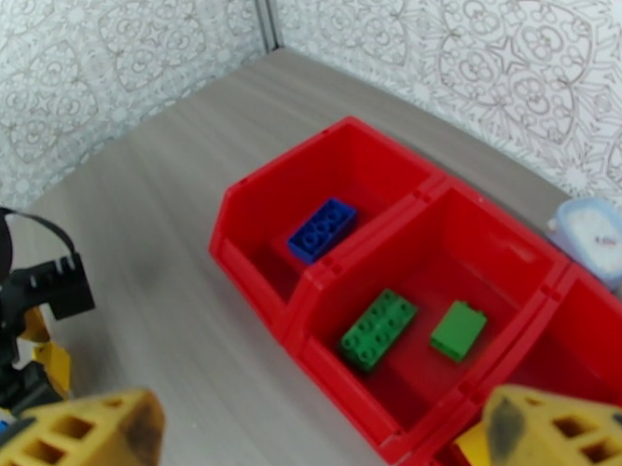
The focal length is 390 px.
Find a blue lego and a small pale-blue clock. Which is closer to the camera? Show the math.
Blue lego: at (335, 218), depth ≈ 36.3 cm
Small pale-blue clock: at (588, 228), depth ≈ 29.9 cm
Compare the depths: 29.9 < 36.3
Answer: small pale-blue clock
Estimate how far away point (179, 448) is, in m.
0.255
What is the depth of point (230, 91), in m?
0.585
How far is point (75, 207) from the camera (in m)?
0.457
